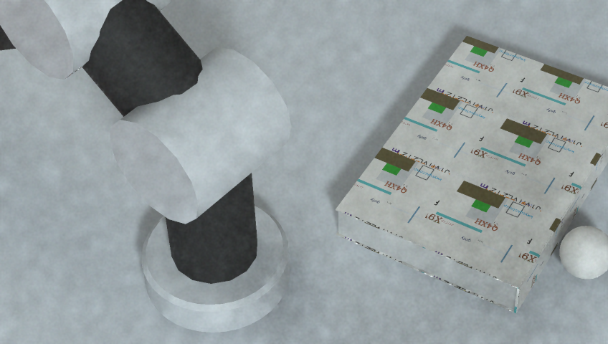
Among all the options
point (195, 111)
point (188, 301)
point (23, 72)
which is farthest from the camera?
point (23, 72)

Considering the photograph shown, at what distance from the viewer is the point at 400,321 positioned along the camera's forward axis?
1.110 meters

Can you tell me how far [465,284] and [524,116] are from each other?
17.5 centimetres

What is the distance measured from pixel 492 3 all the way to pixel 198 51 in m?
0.290

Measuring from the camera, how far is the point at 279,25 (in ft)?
4.430

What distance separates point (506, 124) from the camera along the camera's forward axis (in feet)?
3.960

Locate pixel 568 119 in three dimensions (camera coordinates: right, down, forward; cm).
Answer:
(22.8, -4.6, 120.9)

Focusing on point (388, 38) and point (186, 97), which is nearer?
point (186, 97)

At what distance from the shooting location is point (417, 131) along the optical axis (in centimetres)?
120.4

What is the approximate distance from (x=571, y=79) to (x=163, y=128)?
1.434ft

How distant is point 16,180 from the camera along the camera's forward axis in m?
1.223

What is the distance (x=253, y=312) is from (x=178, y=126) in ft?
0.648

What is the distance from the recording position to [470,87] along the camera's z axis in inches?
48.79

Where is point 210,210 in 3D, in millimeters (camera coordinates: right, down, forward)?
(-69, 28, 1033)

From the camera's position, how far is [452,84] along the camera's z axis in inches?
48.88

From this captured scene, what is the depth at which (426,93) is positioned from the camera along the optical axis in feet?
4.053
